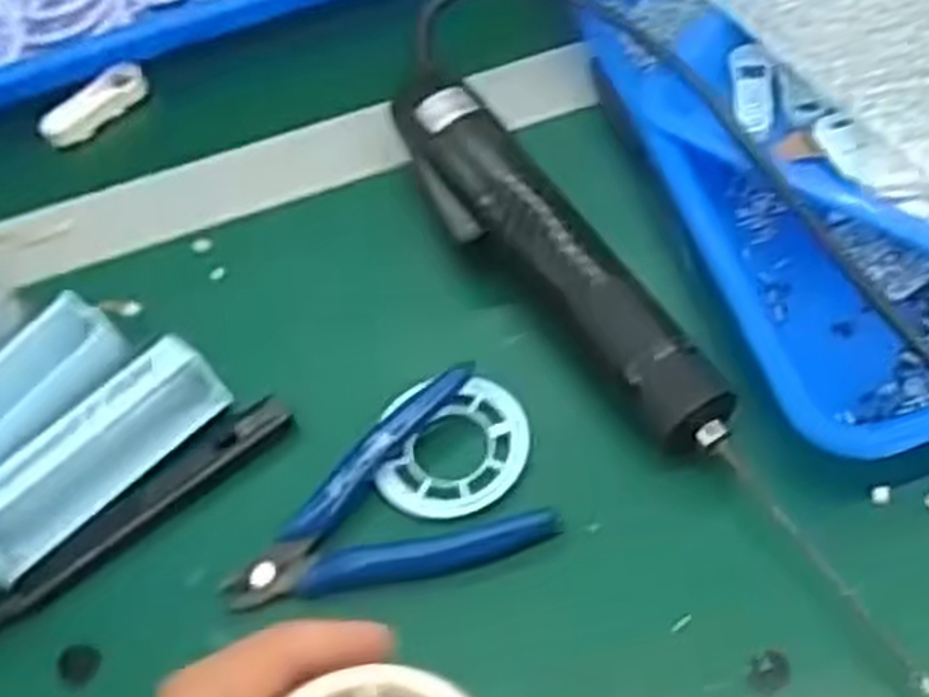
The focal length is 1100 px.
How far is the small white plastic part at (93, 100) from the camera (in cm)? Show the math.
Opposite edges: (46, 142), (143, 71)
True span ≈ 5.6 cm
Span in pixels = √((143 − 46)² + (142 − 71)²) = 120 px
Depth = focal length × true span / span in pixels = 1100 × 5.6 / 120 = 51.3 cm
